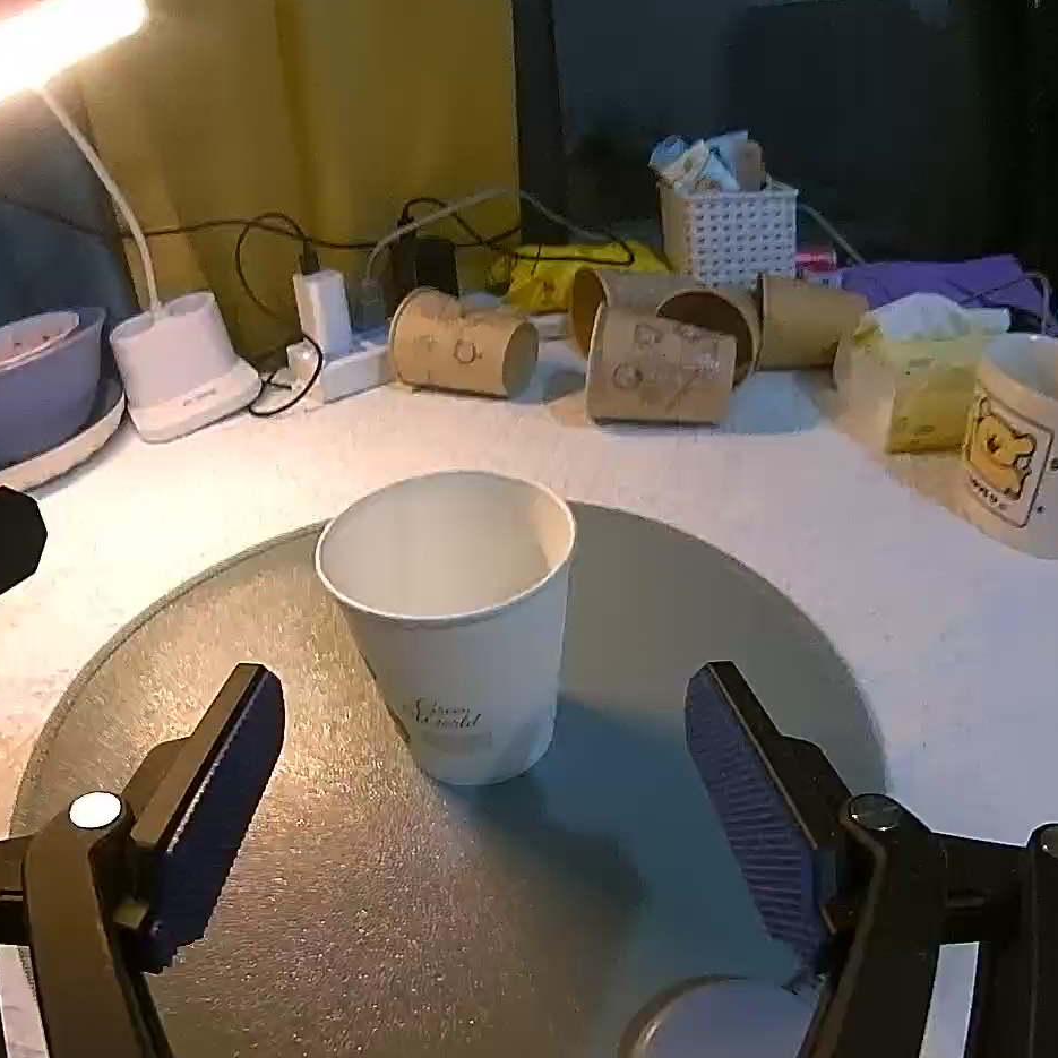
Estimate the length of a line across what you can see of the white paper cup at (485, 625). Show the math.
Physical size: about 9.7 cm
Opposite edges: (411, 477), (548, 749)
Size in the image = sqrt((548 - 411)^2 + (749 - 477)^2) = 305 px
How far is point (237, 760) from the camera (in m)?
0.092
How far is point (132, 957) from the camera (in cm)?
5.5
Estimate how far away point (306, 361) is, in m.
0.504
